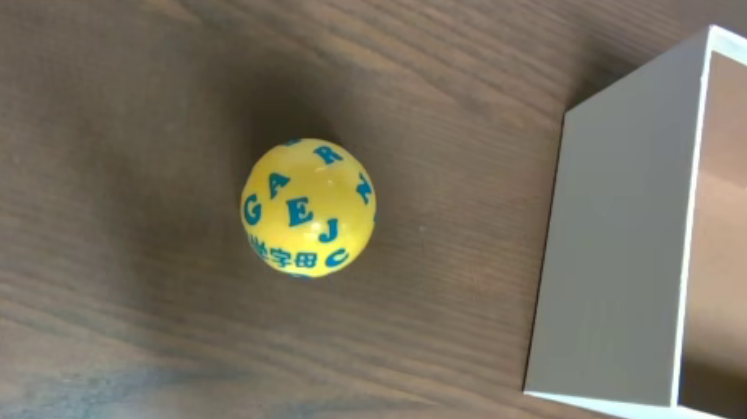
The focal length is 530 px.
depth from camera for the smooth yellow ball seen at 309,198 roughly 22.9 cm
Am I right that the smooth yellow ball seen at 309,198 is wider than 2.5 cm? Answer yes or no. yes
